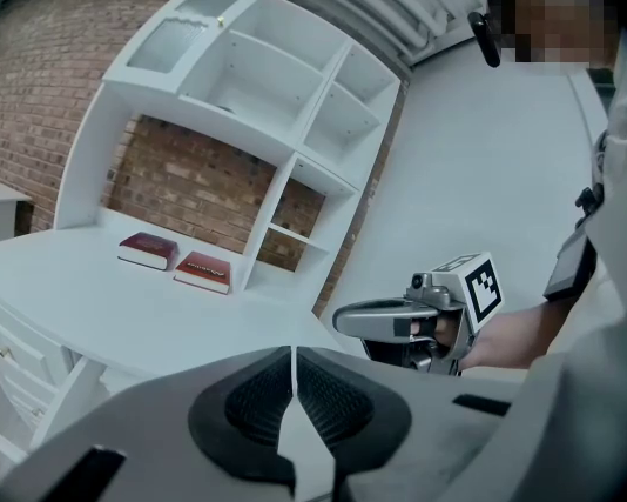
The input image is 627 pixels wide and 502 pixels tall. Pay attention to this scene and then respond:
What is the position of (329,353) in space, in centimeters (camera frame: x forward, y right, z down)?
(9.5, 1.0, 6.0)

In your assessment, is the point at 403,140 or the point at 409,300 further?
the point at 403,140

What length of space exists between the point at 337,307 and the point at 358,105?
1000 millimetres

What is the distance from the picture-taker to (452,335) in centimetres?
14.7

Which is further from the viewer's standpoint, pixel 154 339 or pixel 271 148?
pixel 271 148

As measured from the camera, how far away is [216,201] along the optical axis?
716 millimetres

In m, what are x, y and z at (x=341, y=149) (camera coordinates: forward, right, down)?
(0.842, 0.147, -0.513)

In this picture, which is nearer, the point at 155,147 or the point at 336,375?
the point at 336,375

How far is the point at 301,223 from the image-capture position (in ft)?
3.017

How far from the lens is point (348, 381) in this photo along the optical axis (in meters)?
0.066

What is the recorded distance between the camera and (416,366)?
0.551 feet

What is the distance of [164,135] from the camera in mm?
547

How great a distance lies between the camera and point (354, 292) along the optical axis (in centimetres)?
95.7

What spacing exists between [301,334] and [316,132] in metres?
0.860

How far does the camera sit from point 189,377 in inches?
2.18

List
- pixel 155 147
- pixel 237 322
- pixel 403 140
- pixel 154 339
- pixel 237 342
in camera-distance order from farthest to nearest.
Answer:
pixel 403 140 > pixel 155 147 > pixel 237 322 > pixel 237 342 > pixel 154 339

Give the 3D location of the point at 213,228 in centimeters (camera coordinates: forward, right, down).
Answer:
(73.2, -45.6, -10.7)

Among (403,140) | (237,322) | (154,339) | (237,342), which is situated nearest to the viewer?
(154,339)

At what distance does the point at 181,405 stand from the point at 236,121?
0.630 m

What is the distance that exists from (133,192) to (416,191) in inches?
52.58

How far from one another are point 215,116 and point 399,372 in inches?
27.00

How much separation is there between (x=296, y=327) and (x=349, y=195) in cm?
52.6

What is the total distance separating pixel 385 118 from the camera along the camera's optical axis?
2.152 ft
